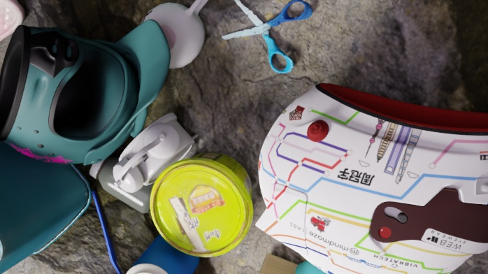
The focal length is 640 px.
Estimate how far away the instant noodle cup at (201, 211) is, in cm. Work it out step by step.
Edge pixels: (205, 153), (205, 257)
Actual size ≈ 15.0 cm
Size in the image = 257 - 153 = 104 px
Distance from the camera = focal length × actual size / size in the image = 640 × 15.0 / 104 = 92.3 cm
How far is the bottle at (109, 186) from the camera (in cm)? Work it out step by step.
Edge pixels: (92, 165), (148, 210)
Actual size ≈ 11.1 cm
Size in the image = √((148 - 92)² + (210 - 165)²) = 72 px
Distance from the camera = focal length × actual size / size in the image = 640 × 11.1 / 72 = 98.7 cm
